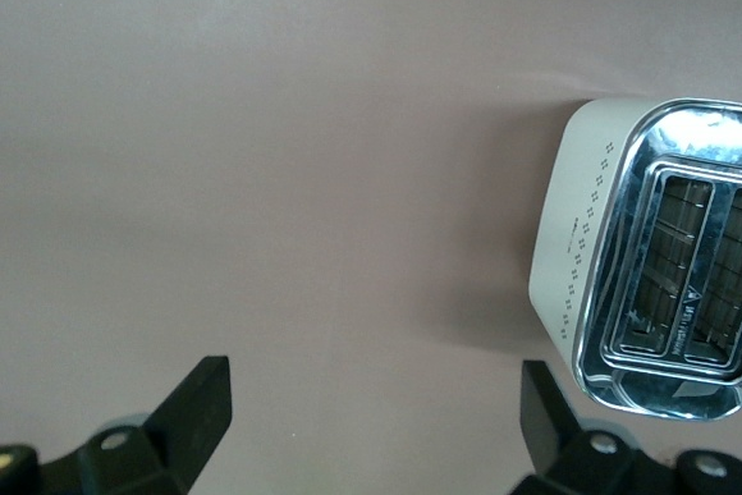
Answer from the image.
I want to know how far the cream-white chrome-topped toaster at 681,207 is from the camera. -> About 38.1 centimeters
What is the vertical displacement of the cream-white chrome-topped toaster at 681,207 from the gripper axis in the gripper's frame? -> 2.1 centimeters up
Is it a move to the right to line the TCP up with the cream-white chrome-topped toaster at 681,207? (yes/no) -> Yes
